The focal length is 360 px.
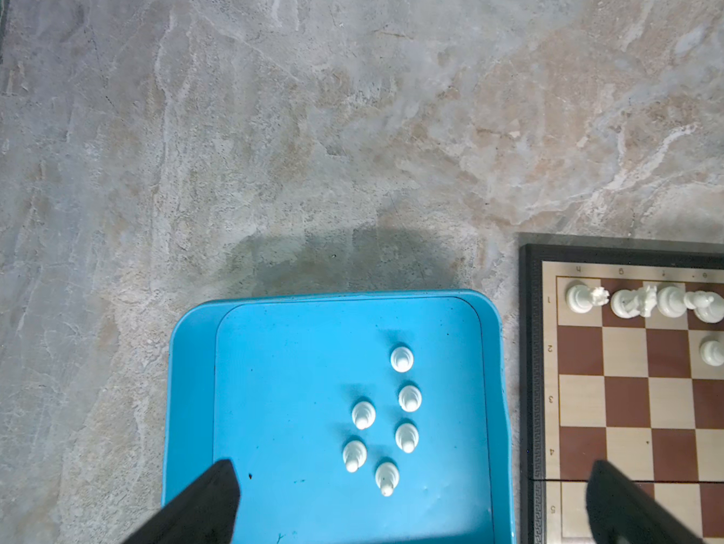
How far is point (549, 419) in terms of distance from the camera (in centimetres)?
22.7

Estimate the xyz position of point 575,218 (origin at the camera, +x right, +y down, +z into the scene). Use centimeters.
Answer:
(16.4, -3.8, 25.7)

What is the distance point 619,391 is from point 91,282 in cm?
37.0

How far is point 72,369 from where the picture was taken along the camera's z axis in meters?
0.277

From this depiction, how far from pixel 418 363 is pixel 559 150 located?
7.39 inches

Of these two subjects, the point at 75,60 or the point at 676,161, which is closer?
the point at 676,161

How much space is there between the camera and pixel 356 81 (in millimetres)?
285

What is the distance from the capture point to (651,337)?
0.744ft

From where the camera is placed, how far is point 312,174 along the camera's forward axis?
279 millimetres

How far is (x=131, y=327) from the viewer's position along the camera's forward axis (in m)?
0.277

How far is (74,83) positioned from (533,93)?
1.142 feet

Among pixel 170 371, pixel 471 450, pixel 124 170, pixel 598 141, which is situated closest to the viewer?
pixel 170 371

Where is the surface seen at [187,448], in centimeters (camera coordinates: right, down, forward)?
(-9.7, 9.4, 22.5)

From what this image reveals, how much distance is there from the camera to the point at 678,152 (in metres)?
0.255

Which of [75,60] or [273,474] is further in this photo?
[75,60]

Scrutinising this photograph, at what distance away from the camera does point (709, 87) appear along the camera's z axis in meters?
0.259

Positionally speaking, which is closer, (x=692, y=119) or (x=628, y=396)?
(x=628, y=396)

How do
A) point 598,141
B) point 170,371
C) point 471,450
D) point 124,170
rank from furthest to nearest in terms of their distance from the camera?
1. point 124,170
2. point 598,141
3. point 471,450
4. point 170,371

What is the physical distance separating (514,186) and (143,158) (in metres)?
0.275

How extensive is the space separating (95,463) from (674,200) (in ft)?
1.471

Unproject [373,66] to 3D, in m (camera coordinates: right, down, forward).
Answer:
(0.011, -0.150, 0.285)

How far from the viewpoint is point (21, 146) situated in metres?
0.300

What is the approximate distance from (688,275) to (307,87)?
31.0 centimetres
